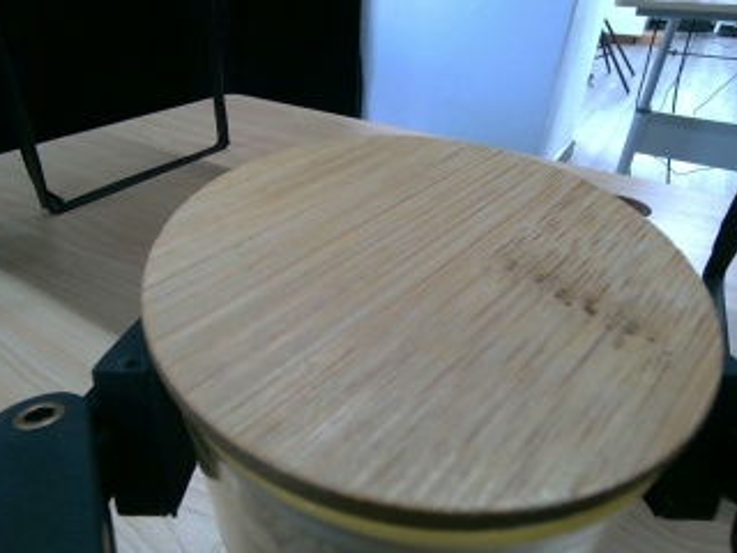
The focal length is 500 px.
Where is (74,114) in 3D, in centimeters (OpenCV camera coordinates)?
(-75.2, -41.6, 124.4)

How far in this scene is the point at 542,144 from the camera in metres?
1.772

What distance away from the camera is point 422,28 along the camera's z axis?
5.754 feet

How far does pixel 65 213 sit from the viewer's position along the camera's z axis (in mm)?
390

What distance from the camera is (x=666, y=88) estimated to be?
2.079m

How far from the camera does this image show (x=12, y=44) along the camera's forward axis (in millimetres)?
1079

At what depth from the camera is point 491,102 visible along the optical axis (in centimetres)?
177.9

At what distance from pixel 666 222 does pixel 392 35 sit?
1610 mm

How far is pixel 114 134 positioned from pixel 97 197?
6.97 inches

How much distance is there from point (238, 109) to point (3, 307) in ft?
1.458

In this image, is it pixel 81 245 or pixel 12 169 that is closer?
pixel 81 245

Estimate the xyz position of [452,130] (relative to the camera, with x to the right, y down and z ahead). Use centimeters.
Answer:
(31.4, -55.0, 189.1)

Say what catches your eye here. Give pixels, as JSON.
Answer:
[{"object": "lid", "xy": [431, 312]}]

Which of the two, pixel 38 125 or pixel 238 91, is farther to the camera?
pixel 238 91

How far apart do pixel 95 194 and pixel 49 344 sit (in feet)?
0.632

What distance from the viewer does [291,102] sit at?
162.5cm

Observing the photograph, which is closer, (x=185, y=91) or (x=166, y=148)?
(x=166, y=148)

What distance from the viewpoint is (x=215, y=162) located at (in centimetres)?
49.6
